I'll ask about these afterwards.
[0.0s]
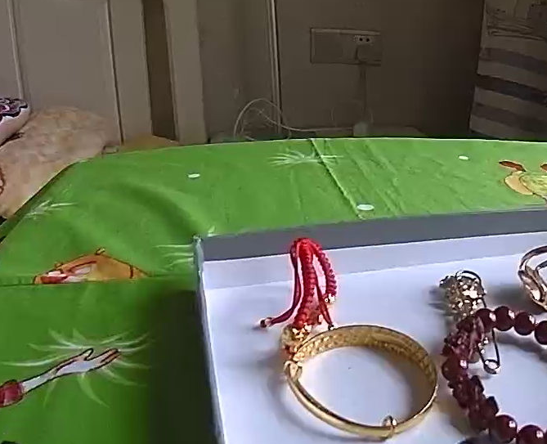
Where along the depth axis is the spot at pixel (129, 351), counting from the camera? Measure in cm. 22.7 centimeters
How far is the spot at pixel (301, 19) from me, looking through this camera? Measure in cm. 114.5 centimeters
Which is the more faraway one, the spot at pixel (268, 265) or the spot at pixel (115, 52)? the spot at pixel (115, 52)
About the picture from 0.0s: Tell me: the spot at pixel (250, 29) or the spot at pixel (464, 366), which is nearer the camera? the spot at pixel (464, 366)
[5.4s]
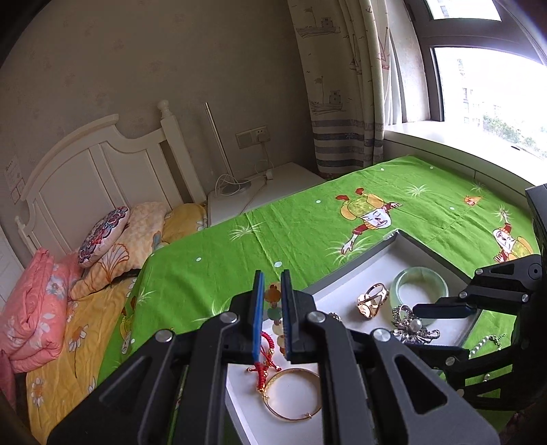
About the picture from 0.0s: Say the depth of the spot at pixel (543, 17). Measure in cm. 84.0 centimeters
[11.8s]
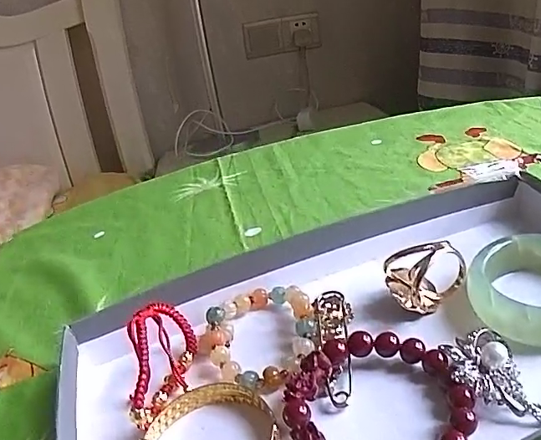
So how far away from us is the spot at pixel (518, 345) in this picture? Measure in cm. 21.2 centimeters
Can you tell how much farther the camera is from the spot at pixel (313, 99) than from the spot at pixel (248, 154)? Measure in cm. 69.9 centimeters
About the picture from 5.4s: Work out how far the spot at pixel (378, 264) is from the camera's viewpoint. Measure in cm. 26.3 centimeters
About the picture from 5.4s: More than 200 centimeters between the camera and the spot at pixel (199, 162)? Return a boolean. false
